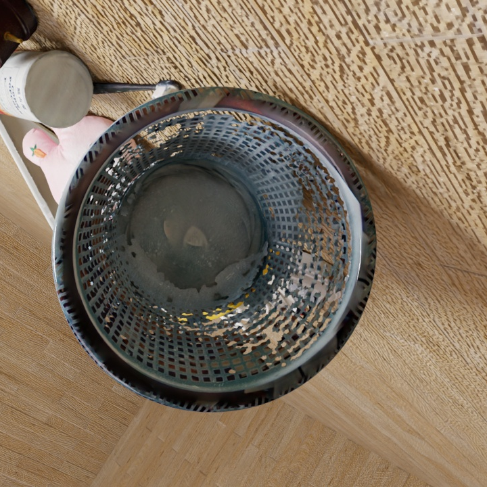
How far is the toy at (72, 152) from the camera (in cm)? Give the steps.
Edge pixels: (109, 119), (54, 201)
Real size ≈ 11.3 cm
Size in the image = sqrt((109 - 54)^2 + (201 - 119)^2) = 99 px
Focal length ≈ 620 px
Distance from the camera = focal length * real size / size in the image = 620 * 11.3 / 99 = 70.8 cm
